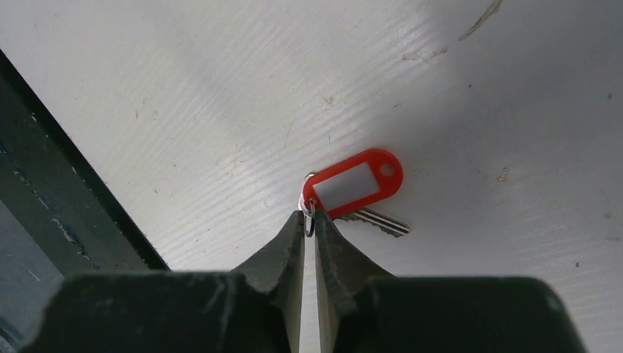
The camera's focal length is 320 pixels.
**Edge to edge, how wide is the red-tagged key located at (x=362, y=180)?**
22 mm.

